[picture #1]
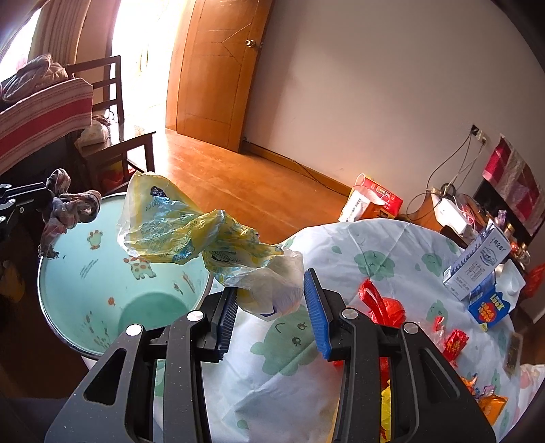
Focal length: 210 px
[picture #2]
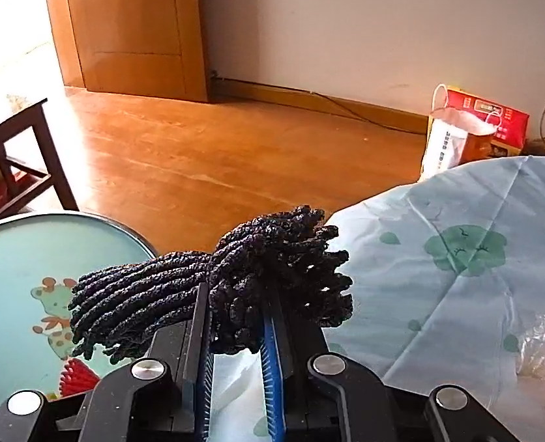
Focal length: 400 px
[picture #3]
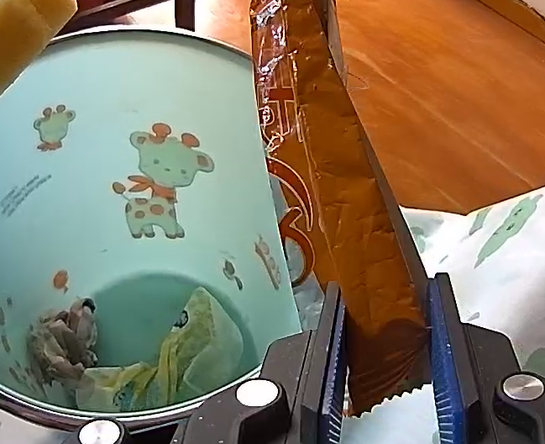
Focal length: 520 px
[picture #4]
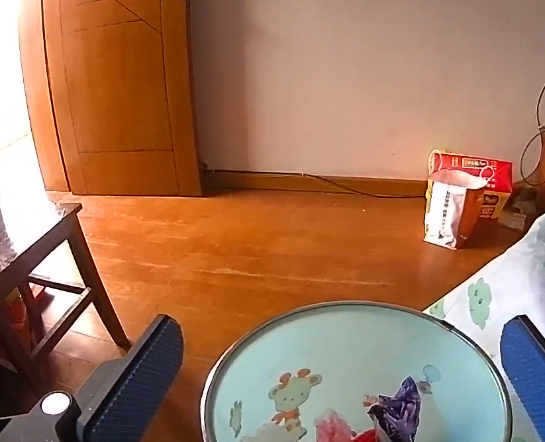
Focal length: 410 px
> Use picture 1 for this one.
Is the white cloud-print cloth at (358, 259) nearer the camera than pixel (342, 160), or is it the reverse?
The white cloud-print cloth at (358, 259).
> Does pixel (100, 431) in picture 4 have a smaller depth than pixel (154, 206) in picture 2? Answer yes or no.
Yes.
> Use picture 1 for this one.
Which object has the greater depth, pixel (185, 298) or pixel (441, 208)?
Pixel (441, 208).
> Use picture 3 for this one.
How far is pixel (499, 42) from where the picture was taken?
142.8 cm.
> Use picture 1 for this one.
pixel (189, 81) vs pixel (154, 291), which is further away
Pixel (189, 81).
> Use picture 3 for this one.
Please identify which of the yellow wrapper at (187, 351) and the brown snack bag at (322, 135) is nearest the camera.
The brown snack bag.
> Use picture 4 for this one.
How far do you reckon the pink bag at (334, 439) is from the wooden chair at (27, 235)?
81.6 cm.
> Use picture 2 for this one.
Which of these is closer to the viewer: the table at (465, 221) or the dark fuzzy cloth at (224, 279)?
The dark fuzzy cloth.
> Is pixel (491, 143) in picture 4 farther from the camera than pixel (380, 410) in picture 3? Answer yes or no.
Yes.
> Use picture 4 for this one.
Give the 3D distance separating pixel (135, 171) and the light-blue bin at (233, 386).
177.5 cm.
